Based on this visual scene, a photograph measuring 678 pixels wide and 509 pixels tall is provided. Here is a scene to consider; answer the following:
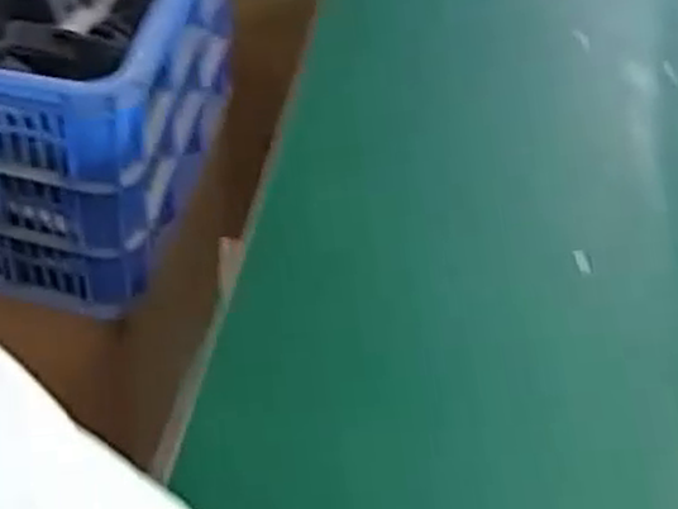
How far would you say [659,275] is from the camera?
68.6 centimetres

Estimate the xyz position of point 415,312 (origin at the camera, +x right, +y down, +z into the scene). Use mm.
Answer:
(50, 39, 718)

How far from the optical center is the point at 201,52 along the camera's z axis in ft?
3.36

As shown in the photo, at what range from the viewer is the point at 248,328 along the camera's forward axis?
2.373 ft

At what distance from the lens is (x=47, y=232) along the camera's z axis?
885mm

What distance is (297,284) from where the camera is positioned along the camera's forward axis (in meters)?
0.74

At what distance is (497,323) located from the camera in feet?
2.31

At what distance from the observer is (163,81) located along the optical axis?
34.12 inches

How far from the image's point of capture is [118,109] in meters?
0.74

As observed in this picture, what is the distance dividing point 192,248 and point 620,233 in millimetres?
414

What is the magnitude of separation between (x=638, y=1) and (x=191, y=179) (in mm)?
508

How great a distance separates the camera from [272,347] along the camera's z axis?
718 mm

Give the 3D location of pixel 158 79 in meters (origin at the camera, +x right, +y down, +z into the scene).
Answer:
(-0.160, -0.156, 0.847)

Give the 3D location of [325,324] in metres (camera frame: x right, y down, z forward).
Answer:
(-0.012, 0.050, 0.722)
